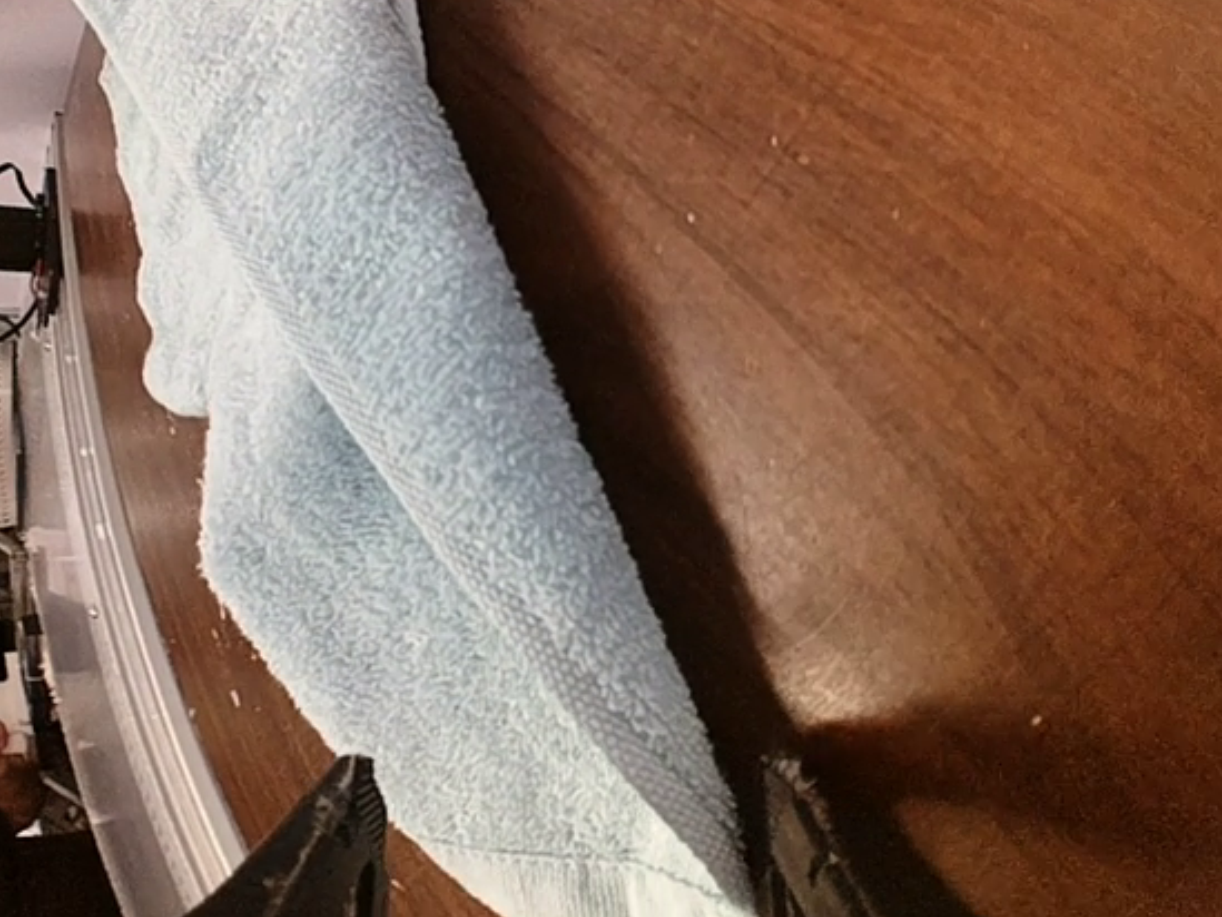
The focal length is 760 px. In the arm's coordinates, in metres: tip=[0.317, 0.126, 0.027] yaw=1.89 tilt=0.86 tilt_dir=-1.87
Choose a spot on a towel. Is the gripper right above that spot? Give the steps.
Towel: pixel (277, 181)
Where the gripper would land: (623, 766)
Error right in the image ≈ -0.063 m
Error up in the image ≈ 0.097 m
Image right, in the arm's axes = (cos(yaw), sin(yaw)) = (cos(1.89), sin(1.89)) = (-0.314, 0.949)
Image up, in the arm's axes = (-sin(yaw), cos(yaw)) = (-0.949, -0.314)
Move = error right * image right + error up * image up = -0.063 * (-0.314, 0.949) + 0.097 * (-0.949, -0.314) = (-0.072, -0.090) m
Goal = tip + move = (0.317, 0.126) + (-0.072, -0.090) = (0.245, 0.036) m
Length of the move = sqrt((-0.072)^2 + (-0.090)^2) = 0.115 m
Lined up (within 0.02 m)? 0.115 >= 0.02, so no
